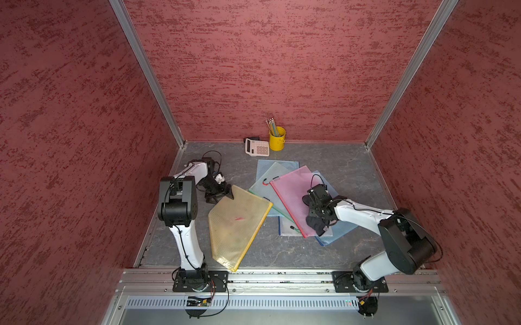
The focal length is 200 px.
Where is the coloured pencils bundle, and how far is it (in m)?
(270, 122), 1.097 m
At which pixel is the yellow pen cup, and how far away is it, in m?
(276, 144), 1.159 m
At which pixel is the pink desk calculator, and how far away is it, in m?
(255, 146), 1.177 m
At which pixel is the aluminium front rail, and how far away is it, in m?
(245, 283), 0.765 m
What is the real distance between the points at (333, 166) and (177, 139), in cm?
95.6
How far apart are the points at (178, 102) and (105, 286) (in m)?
0.838
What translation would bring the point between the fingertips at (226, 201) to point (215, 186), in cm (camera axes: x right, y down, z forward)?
-2.6, -8.6, -10.1
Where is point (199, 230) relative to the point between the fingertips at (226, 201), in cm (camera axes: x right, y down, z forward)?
-10.6, 11.6, -7.5
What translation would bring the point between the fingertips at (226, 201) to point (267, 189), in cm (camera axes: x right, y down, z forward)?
20.3, -4.9, 5.7
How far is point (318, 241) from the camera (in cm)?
85.6
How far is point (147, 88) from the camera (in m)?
0.925
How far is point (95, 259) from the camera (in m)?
0.646
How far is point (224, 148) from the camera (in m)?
1.207
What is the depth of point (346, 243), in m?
0.858
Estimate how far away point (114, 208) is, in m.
0.722
